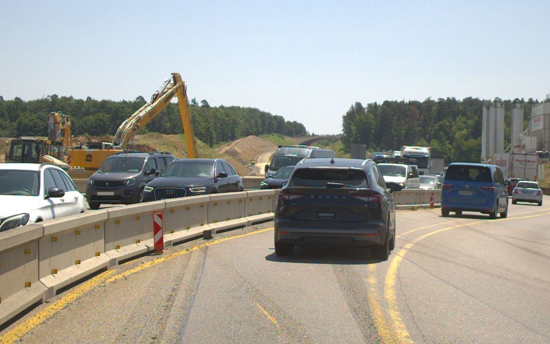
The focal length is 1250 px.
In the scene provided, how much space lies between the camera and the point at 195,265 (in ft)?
58.6

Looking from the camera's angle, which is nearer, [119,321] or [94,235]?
[119,321]

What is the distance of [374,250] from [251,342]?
8.86 meters

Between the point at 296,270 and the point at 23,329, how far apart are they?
23.2 ft

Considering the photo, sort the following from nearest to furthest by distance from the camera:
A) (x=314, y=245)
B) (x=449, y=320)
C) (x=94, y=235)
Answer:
1. (x=449, y=320)
2. (x=94, y=235)
3. (x=314, y=245)

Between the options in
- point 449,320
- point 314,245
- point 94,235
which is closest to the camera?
point 449,320

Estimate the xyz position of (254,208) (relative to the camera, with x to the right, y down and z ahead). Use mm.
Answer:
(-486, 839, 29254)

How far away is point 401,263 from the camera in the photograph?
1931cm

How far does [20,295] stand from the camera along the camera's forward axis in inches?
466

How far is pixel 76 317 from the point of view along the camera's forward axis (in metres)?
12.0

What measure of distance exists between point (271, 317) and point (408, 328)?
1416 mm

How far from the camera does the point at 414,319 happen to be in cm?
1228

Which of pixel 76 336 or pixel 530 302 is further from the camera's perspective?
pixel 530 302

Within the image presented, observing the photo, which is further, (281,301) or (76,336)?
(281,301)

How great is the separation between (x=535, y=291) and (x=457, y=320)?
3.79 meters

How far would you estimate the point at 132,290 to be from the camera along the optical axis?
1446 centimetres

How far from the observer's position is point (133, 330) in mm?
11010

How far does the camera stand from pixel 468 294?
49.6 ft

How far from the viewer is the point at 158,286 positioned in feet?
49.1

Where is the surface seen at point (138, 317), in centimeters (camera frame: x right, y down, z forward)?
(-130, 137, 1193)

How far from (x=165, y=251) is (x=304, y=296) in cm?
577

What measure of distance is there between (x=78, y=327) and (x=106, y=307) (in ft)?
4.84

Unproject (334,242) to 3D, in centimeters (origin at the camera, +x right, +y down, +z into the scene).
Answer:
(90, 105, 1876)
